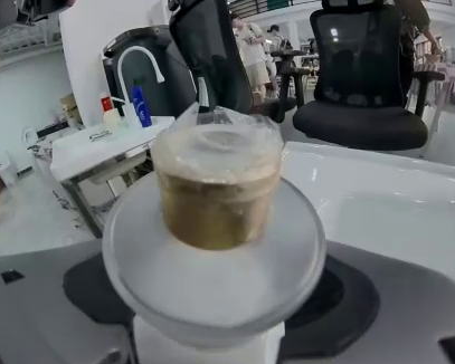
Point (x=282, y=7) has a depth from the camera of 349 cm.
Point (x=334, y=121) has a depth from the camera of 54 cm.
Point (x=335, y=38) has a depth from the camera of 64 cm.
